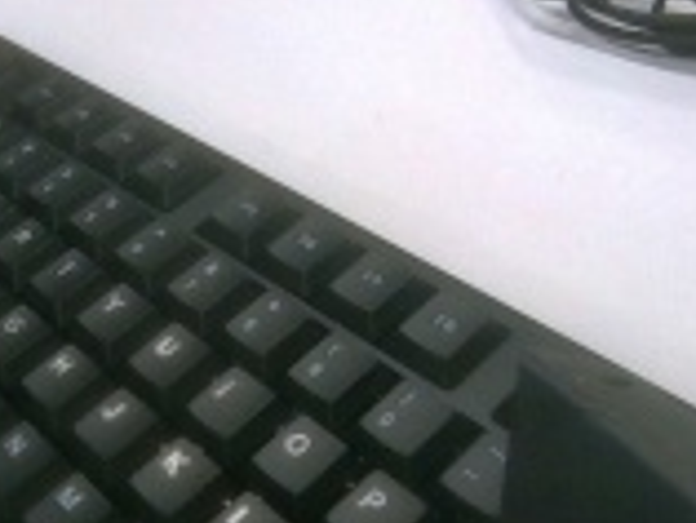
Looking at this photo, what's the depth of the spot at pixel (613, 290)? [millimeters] Roughly 233 millimeters.
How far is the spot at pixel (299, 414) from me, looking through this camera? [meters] Maybe 0.187 meters.
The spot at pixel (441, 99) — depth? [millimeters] That's 292 millimeters.
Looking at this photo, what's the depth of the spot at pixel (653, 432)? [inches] About 3.0 inches.
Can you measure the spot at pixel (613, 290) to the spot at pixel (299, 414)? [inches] That's roughly 3.4 inches.
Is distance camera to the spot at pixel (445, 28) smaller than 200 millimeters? No
